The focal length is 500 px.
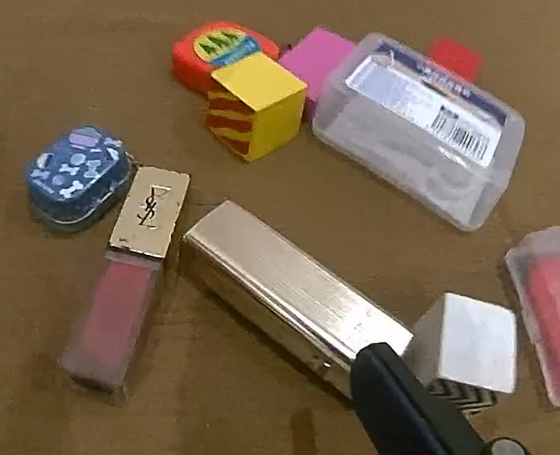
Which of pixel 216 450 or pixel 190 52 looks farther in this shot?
pixel 190 52

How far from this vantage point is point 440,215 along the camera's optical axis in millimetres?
218

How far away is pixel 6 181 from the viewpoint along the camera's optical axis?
0.611 feet

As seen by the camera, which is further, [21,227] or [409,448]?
[21,227]

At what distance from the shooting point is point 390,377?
0.314 feet

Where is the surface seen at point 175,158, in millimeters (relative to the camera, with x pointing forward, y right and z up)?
(209, -45, 30)

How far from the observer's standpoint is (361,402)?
0.10 m

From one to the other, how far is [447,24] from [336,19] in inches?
3.57

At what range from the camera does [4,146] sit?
19.6 centimetres

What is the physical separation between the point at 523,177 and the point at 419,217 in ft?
0.26

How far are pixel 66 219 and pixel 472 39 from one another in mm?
294

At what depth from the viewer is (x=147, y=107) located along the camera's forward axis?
224mm

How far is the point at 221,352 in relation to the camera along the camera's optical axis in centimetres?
16.4

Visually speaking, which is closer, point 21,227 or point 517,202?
point 21,227

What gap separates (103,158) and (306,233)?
0.09 metres

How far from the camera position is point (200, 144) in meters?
0.22

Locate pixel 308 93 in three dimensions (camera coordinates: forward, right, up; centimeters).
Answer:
(22.8, 1.5, 6.2)

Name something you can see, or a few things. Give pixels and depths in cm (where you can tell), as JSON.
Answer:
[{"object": "orange round toy", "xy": [220, 52]}, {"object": "gold bar case", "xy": [289, 294]}, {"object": "pink lip gloss", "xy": [127, 277], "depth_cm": 16.3}, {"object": "pink block", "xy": [321, 56], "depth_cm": 24.6}, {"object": "large clear box", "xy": [422, 128]}, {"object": "blue patterned case", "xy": [77, 177], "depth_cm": 17.7}]
